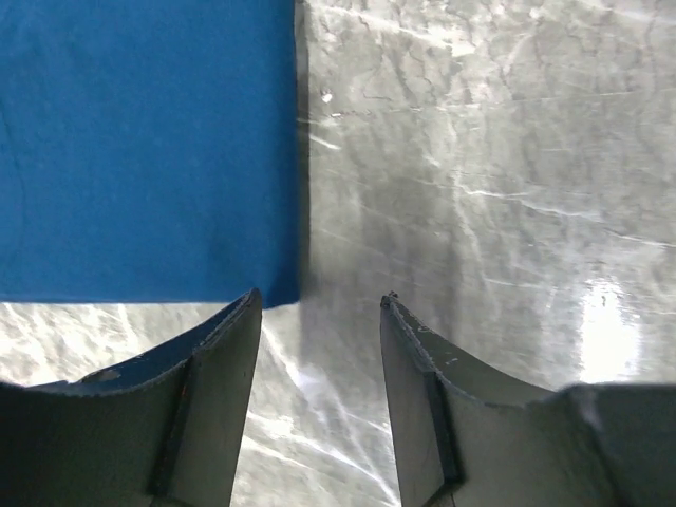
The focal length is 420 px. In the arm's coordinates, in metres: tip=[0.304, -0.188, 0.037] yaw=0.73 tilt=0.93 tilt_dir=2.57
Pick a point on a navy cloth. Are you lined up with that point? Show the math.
Navy cloth: pixel (149, 161)
Spot straight below the gripper: (344, 298)
Offset right in the picture ≈ -0.096 m
Offset up in the picture ≈ 0.063 m
Picture right, in the arm's axes = (cos(yaw), sin(yaw)) = (cos(0.73), sin(0.73)) = (0.745, 0.667)
Picture up, in the arm's axes = (-sin(yaw), cos(yaw)) = (-0.667, 0.745)
Move = offset right × picture right + offset up × picture up = -0.096 × (0.745, 0.667) + 0.063 × (-0.667, 0.745) = (-0.114, -0.017) m
New position = tip + move = (0.304, -0.188) + (-0.114, -0.017) = (0.190, -0.205) m
Length of the move = √((-0.114)² + (-0.017)²) = 0.115 m
Lined up (within 0.02 m)? 0.115 ≥ 0.02, so no
